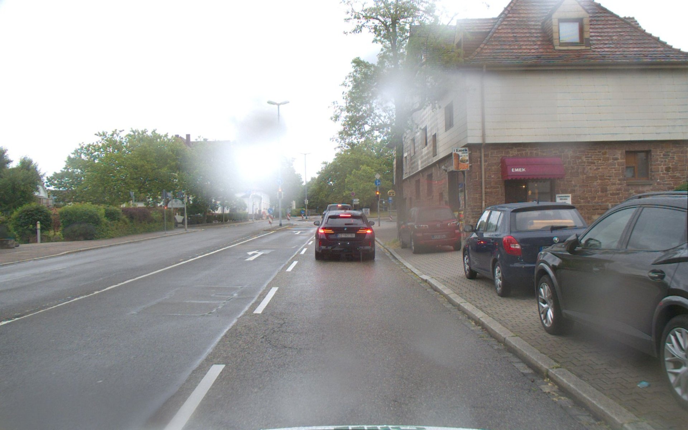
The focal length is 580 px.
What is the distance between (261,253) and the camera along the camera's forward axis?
21.0 m

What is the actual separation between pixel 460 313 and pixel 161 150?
69758 mm

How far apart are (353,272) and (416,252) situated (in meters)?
5.36

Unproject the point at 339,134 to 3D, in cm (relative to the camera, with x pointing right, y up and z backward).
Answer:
(-49, 343, -2712)

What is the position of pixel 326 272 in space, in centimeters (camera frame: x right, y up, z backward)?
(-58, -146, -1436)

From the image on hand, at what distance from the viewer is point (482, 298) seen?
9278mm

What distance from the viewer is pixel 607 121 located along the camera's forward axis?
23.6m

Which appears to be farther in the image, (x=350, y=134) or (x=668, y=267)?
(x=350, y=134)

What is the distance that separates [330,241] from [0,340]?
11276 mm

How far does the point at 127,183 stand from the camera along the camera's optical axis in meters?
68.5

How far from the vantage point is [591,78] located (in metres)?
23.6

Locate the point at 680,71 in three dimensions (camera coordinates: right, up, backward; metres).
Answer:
(13.63, 5.49, -23.86)

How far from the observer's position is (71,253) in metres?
25.0

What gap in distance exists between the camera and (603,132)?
23.6m

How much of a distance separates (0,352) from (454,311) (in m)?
5.98

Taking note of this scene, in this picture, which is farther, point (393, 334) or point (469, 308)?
point (469, 308)

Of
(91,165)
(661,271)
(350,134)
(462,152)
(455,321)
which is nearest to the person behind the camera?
(661,271)

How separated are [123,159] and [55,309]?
6514cm

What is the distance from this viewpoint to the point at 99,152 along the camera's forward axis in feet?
236

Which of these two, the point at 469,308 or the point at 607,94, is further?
the point at 607,94

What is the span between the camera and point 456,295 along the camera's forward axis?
9.84 metres

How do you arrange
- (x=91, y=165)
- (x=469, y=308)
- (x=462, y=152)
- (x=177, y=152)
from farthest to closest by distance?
1. (x=177, y=152)
2. (x=91, y=165)
3. (x=462, y=152)
4. (x=469, y=308)

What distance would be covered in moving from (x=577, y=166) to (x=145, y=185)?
6533 cm
